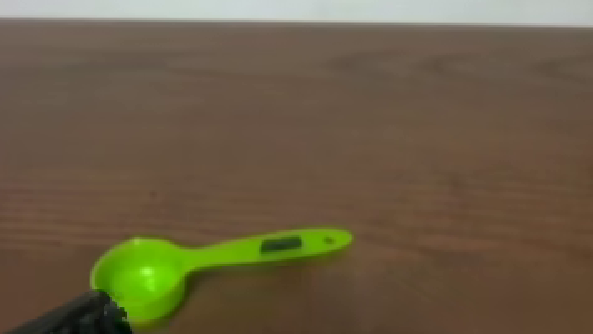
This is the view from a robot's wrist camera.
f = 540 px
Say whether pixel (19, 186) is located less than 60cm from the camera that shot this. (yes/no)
yes
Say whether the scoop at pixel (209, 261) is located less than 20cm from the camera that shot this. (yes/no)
no
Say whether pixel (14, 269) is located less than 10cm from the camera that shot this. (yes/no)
no
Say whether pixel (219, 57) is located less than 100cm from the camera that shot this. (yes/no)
yes
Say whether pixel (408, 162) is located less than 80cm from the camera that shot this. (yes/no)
yes
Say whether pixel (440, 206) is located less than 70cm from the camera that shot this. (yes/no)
yes
